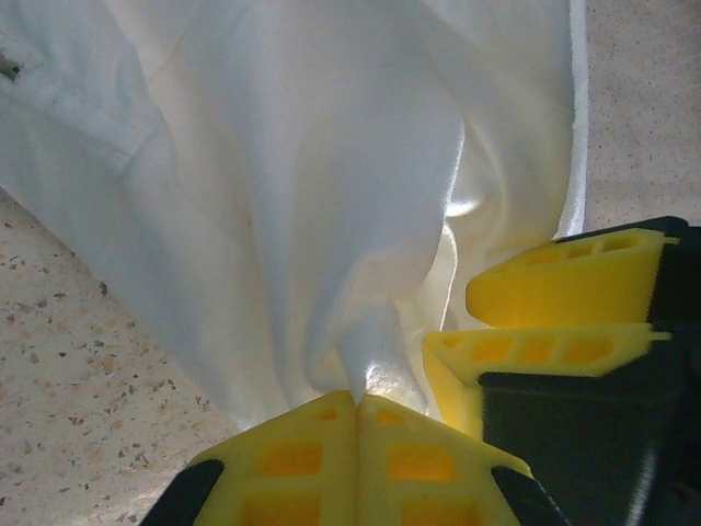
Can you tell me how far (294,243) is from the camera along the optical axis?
0.149 m

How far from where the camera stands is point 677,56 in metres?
0.444

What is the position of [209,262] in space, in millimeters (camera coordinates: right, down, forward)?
(-49, 0, 147)

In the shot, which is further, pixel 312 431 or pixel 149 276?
pixel 149 276

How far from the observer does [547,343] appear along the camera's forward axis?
10.2 cm

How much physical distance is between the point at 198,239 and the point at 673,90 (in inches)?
19.80

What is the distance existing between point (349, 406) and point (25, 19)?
0.462 ft

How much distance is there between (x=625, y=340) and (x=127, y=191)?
0.469 ft

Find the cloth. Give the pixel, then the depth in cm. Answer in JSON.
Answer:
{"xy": [307, 164], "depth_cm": 15.7}

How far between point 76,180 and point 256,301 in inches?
2.72

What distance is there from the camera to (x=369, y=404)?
8.3cm

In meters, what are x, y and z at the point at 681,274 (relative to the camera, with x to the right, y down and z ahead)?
(0.092, 0.003, 0.118)

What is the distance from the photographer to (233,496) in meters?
0.056

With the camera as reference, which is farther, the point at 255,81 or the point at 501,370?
the point at 255,81

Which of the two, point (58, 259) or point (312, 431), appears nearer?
point (312, 431)

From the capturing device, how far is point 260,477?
6.2 cm

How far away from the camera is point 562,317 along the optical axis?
0.465 ft

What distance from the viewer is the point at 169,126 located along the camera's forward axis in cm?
14.4
